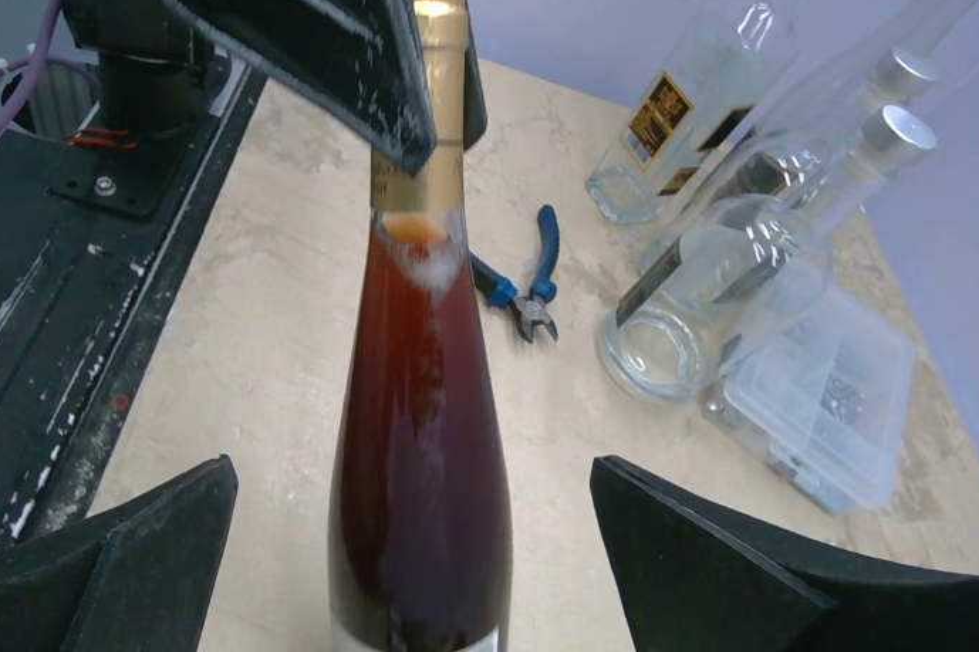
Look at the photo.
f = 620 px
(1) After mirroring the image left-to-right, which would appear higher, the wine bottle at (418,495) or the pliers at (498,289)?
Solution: The pliers.
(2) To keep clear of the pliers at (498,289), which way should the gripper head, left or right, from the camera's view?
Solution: Left.
